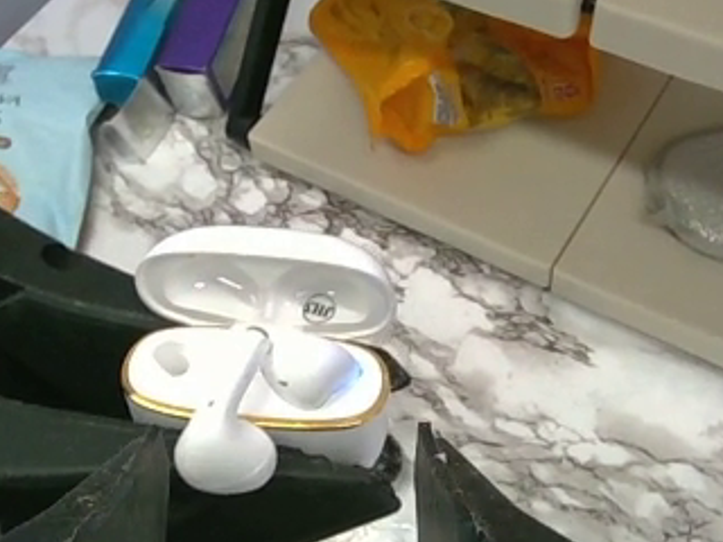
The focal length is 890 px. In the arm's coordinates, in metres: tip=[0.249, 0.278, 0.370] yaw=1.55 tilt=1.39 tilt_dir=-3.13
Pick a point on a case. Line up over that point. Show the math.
Case: pixel (330, 427)
Where the gripper would land: (321, 516)
Offset right in the picture ≈ 0.004 m
Offset up in the picture ≈ 0.013 m
Picture right, in the arm's axes = (cos(yaw), sin(yaw)) = (cos(1.55), sin(1.55)) = (0.021, 1.000)
Picture up, in the arm's axes = (-sin(yaw), cos(yaw)) = (-1.000, 0.021)
Move = offset right · picture right + offset up · picture up = 0.004 · (0.021, 1.000) + 0.013 · (-1.000, 0.021) = (-0.013, 0.004) m
Goal = tip + move = (0.249, 0.278) + (-0.013, 0.004) = (0.236, 0.282) m
Length of the move = √((-0.013)² + 0.004²) = 0.014 m
Lined up before moving (within 0.02 m)? 0.014 < 0.02, so yes
